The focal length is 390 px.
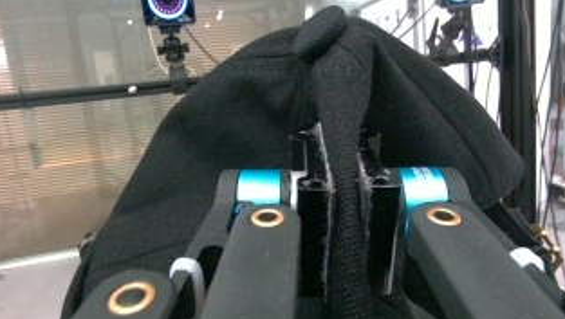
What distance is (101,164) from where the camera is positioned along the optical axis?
2.521 metres

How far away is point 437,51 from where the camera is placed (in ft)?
3.992

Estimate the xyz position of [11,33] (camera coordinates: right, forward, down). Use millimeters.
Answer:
(-1471, 2116, -687)

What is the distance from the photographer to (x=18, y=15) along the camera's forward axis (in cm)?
210.6

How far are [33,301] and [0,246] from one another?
0.622m

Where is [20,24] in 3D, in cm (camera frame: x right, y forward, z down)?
(-142.5, 211.8, -73.8)

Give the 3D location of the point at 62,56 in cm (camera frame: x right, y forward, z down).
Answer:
(-124.4, 220.7, -58.2)

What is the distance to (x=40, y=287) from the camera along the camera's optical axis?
2.254m

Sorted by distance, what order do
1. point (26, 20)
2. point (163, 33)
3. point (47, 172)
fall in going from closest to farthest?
point (163, 33) → point (26, 20) → point (47, 172)

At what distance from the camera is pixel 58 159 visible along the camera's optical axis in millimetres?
2455

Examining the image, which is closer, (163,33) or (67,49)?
(163,33)

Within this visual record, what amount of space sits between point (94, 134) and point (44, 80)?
425mm

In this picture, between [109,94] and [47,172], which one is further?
[47,172]

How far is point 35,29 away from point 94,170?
34.88 inches

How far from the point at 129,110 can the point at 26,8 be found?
30.24 inches

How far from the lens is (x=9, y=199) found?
8.010 ft

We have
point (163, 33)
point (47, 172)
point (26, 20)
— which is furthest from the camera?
point (47, 172)

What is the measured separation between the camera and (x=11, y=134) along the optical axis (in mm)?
2370

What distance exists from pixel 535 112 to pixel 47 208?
2.657 m

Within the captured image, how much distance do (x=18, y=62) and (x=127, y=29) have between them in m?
0.602

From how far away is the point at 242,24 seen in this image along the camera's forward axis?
2462mm

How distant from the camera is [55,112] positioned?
2.399 m

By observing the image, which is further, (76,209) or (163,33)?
(76,209)
